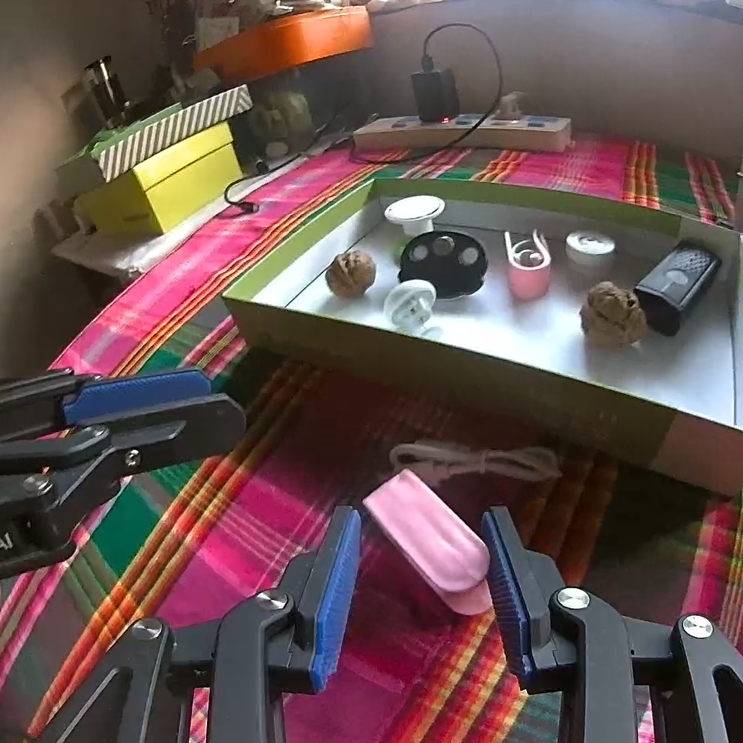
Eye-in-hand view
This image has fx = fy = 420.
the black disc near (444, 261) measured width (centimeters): 4.6
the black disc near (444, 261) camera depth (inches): 8.1
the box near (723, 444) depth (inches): 4.2
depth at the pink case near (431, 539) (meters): 0.114
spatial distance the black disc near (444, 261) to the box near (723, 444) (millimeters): 155
